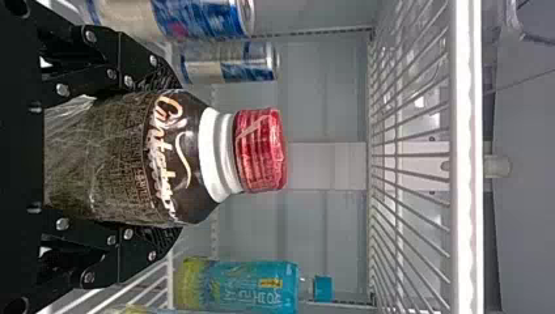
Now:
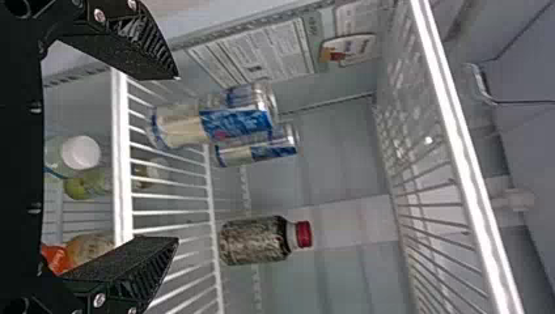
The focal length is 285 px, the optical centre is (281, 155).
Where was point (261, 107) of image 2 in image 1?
[230, 1]
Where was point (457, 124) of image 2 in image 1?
[471, 54]
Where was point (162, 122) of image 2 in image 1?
[103, 1]
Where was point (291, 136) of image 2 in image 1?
[270, 58]
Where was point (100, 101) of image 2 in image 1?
out of view
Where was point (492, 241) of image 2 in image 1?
[473, 198]
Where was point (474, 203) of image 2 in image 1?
[464, 152]
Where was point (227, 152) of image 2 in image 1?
[193, 66]
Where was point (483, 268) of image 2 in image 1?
[454, 227]
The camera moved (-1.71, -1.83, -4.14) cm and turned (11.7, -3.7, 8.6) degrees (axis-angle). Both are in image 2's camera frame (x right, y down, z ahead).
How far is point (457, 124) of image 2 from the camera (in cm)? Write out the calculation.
Same point in image 1: (471, 54)
Lens distortion: small
Corrected for the turn = (471, 54) rotated by (-11.7, 3.7, -8.6) degrees = (473, 85)
Parallax in y = 85 - 124 = -39 px
Pixels from centre = 85 - 155 = -70 px
Depth = (focal length * move down - pixels from centre * move ahead) / parallax = (285 * (-1.83) - (-70) * (-4.14)) / (-39) = (-521.55 - 289.8) / (-39) = -811.35 / (-39) = 20.8 cm
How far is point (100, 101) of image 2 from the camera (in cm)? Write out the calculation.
Same point in image 1: out of view, so can't triangulate
Estimated depth ≈ 41.6 cm
